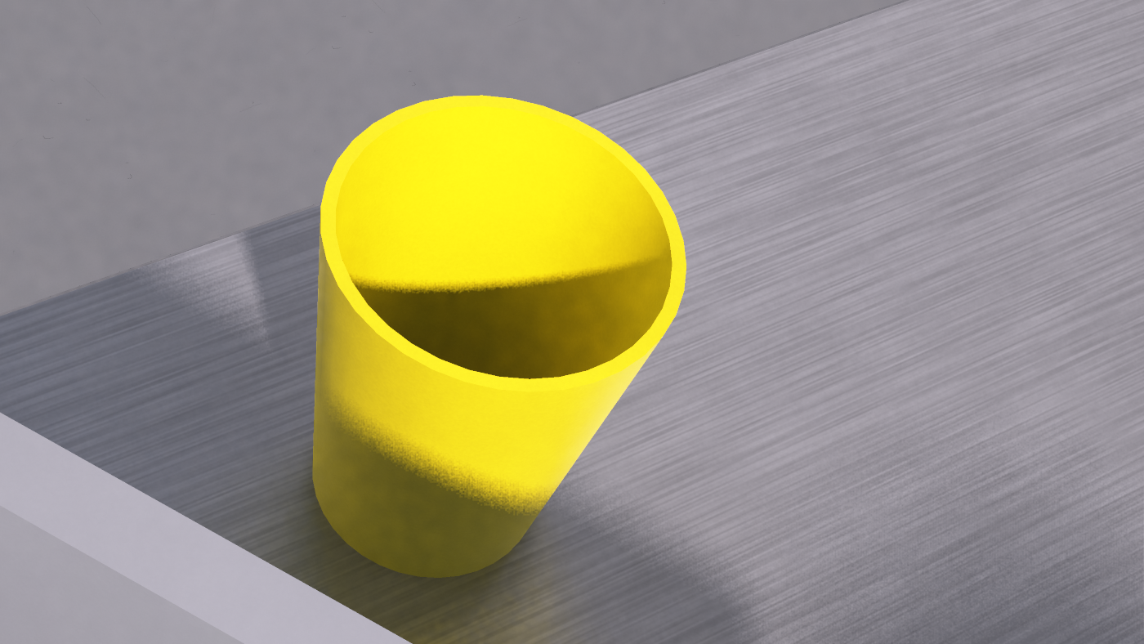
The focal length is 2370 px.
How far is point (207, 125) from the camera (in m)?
1.565
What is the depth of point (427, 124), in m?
0.491
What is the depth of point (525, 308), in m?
0.531
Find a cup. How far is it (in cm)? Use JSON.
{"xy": [484, 288], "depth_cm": 53.1}
